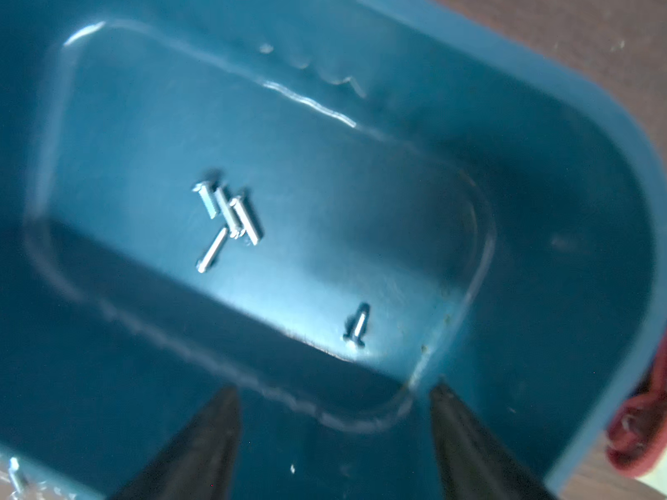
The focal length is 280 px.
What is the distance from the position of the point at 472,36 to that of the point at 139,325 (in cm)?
18.7

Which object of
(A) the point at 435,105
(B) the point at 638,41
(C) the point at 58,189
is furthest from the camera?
(C) the point at 58,189

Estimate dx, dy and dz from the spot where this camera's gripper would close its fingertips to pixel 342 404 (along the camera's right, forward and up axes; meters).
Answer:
(0.005, 0.057, -0.029)

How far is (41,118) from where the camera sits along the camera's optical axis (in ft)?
0.435

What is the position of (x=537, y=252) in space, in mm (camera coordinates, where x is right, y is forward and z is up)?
(73, 101, -1)

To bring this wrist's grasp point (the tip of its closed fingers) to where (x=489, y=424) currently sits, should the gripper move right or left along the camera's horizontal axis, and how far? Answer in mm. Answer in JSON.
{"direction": "right", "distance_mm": 56}

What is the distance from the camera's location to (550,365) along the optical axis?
0.285ft

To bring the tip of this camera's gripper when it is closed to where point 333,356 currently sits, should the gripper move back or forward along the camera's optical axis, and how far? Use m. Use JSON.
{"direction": "forward", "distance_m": 0.052}

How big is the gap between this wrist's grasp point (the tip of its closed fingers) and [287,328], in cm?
5.8

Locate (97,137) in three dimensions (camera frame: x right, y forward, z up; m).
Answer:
(-0.117, 0.136, 0.052)

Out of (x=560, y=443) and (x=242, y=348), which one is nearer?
(x=560, y=443)

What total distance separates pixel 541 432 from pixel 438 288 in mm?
63

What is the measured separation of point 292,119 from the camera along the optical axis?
126mm

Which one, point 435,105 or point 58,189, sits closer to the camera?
point 435,105

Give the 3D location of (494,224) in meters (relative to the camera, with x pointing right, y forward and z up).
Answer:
(0.071, 0.124, 0.010)

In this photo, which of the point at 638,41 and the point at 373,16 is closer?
the point at 373,16

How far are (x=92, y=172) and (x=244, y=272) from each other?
3.57 inches

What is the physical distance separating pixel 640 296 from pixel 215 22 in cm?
15.1

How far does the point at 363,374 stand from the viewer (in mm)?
149

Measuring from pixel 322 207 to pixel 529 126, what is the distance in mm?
83

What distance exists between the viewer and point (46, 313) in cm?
14.1

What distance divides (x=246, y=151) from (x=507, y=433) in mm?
144

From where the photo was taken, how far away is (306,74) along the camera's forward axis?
0.113 metres

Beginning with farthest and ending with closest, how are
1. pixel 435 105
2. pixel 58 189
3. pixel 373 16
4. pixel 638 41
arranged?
pixel 58 189
pixel 638 41
pixel 435 105
pixel 373 16

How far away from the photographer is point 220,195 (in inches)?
5.31

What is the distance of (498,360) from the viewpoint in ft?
0.355

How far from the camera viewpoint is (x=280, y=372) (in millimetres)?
154
